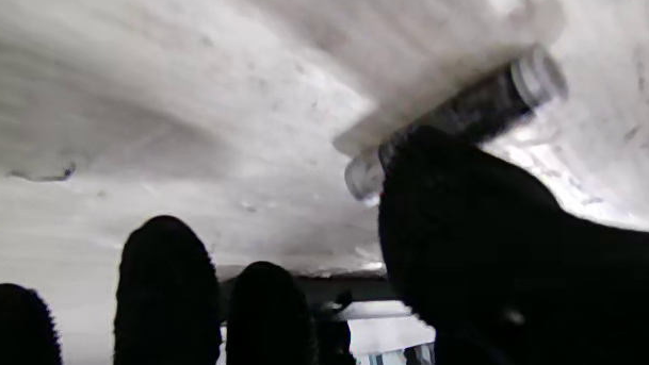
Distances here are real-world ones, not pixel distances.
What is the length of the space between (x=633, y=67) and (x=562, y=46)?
21mm

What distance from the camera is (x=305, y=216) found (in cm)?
14.9

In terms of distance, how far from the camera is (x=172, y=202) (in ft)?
0.40

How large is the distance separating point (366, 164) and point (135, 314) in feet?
0.17

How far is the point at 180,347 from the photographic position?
91mm

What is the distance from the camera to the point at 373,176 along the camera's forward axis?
0.11m

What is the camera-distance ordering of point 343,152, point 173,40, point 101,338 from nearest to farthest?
point 173,40, point 343,152, point 101,338

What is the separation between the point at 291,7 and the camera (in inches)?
2.82

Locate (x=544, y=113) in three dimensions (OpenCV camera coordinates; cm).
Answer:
(4.3, -1.3, 11.7)

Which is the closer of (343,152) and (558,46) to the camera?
(558,46)

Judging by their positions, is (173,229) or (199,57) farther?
(173,229)

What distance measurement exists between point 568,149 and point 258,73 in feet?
0.29

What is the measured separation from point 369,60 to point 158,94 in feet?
0.10

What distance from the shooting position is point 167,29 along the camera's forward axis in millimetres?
71

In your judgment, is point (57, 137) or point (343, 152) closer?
point (57, 137)

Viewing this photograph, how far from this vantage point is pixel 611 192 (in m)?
0.19

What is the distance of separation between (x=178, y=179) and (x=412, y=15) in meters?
0.05

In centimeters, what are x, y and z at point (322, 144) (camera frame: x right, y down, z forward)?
(0.0, -0.7, 11.0)

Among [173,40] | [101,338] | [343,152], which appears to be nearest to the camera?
[173,40]

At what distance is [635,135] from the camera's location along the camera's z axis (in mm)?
142

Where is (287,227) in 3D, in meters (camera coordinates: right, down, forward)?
(-0.010, 0.012, 0.154)

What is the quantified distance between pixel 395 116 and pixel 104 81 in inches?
1.95

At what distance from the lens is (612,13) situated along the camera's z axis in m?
0.09
